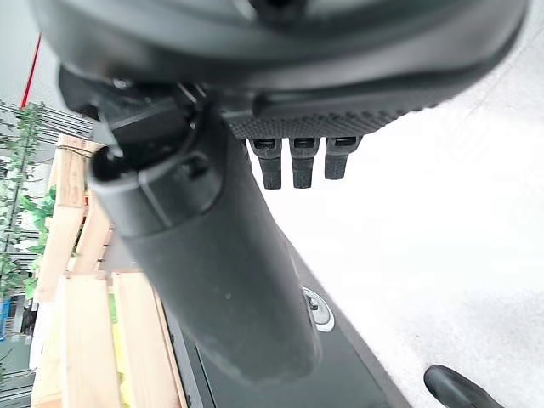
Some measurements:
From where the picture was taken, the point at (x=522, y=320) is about 16.8 in away.
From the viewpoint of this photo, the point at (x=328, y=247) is 27.4 in away.
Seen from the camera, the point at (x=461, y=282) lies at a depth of 19.4 in.
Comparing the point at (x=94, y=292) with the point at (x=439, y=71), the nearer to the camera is the point at (x=439, y=71).
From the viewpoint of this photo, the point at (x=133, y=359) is 15.4 in away.
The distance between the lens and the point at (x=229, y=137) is 2.4 in.
